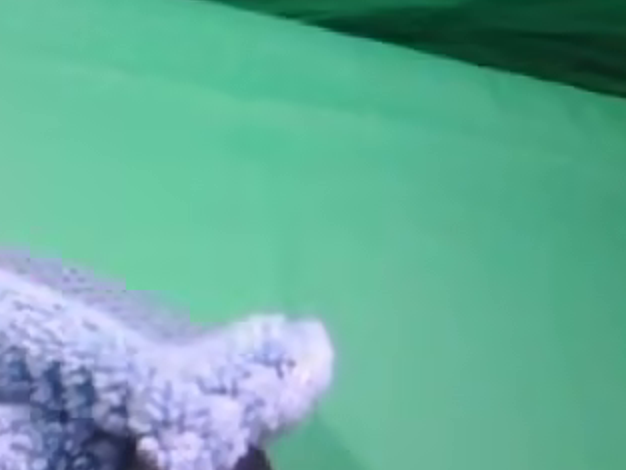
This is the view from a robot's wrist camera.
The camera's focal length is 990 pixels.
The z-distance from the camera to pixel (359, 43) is 0.509 m.
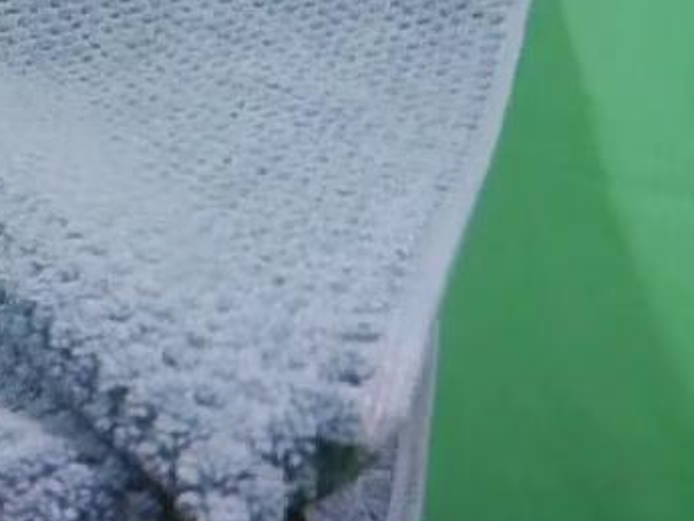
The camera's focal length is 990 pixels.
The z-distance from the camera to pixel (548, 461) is 0.325 m.
